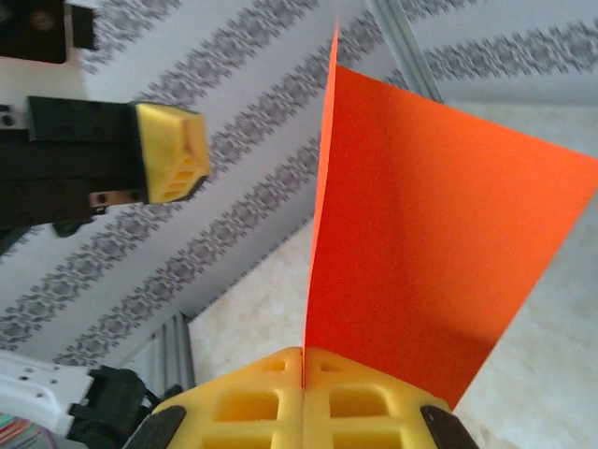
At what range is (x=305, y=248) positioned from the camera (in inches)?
26.91

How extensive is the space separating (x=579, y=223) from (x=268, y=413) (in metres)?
0.448

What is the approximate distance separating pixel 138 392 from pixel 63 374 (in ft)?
0.297

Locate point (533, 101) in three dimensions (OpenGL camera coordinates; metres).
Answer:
(0.389, 0.210, -0.602)

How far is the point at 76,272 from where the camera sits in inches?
27.52

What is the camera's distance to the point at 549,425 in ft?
0.934

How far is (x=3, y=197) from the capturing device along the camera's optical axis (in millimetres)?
180

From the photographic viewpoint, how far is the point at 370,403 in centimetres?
7.2

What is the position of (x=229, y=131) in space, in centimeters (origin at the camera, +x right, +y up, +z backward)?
(-13.7, 19.0, -71.9)

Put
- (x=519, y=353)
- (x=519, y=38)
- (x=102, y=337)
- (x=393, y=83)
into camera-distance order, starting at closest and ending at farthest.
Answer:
(x=519, y=353) → (x=519, y=38) → (x=102, y=337) → (x=393, y=83)

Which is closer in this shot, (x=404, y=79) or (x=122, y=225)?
(x=122, y=225)

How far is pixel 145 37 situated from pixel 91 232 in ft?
1.189

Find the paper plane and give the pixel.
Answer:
(439,243)

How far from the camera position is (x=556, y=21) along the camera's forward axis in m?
0.501

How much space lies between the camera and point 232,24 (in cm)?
66.3

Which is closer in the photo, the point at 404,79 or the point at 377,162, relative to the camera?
the point at 377,162

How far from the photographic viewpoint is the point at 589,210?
398 mm

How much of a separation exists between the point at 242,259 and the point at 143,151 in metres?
0.608
